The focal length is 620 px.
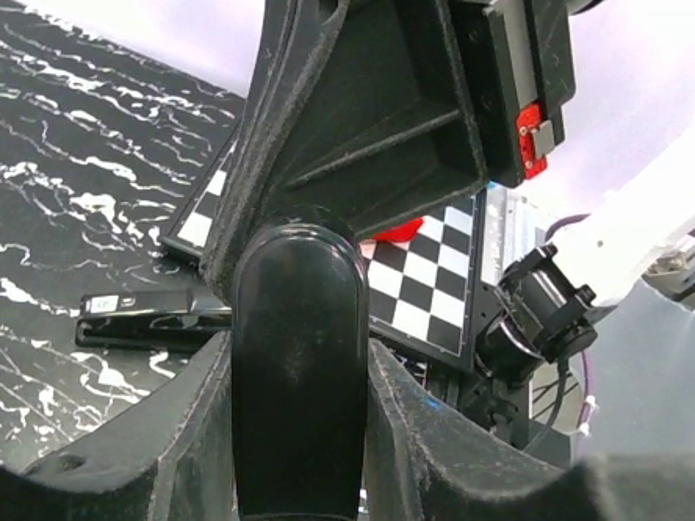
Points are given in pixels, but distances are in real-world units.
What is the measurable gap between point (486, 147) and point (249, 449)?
0.098 m

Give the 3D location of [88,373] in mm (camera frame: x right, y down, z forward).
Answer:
(-200, 87, 460)

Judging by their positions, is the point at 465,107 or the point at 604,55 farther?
the point at 604,55

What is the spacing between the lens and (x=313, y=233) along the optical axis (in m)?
0.117

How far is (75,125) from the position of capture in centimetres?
63.0

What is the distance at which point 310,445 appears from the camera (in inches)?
4.84

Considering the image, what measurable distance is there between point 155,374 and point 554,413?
356 millimetres

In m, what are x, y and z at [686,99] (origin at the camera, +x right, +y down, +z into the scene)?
(0.377, -0.180, 0.708)

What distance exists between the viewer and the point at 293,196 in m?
0.161

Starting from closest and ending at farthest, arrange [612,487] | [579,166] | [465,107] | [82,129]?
1. [612,487]
2. [465,107]
3. [82,129]
4. [579,166]

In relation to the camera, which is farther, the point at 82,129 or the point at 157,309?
the point at 82,129

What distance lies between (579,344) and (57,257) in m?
0.451

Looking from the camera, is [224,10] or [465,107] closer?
[465,107]

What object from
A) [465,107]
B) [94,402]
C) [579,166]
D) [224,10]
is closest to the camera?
[465,107]

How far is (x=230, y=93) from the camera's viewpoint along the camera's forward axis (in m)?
0.762

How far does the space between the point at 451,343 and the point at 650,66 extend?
38.4cm

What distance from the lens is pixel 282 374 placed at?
11.9 centimetres

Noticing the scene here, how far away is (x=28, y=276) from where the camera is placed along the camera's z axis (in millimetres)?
494

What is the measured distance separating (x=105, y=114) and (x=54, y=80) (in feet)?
0.247

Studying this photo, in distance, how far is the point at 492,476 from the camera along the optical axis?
6.7cm

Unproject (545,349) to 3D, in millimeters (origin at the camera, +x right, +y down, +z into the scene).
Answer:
(169, 77, 535)

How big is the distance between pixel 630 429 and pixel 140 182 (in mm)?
554

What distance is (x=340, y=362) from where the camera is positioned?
119 mm
